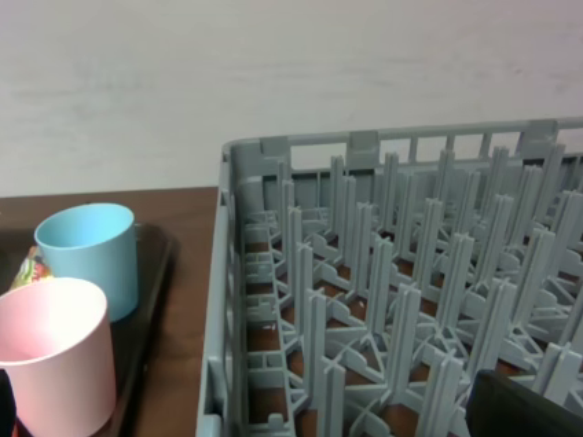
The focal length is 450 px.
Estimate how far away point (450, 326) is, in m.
0.33
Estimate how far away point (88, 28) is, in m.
0.53
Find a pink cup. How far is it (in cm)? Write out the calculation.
Location: (37, 335)
Endpoints: (15, 290), (107, 421)
Span in the image = sqrt((107 - 15)**2 + (421 - 290)**2) = 160 px
True span ~ 10.0 cm
Distance from the camera = focal length * true span / span in the image = 450 * 10.0 / 160 = 28.1 cm
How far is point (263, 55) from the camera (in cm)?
53.9
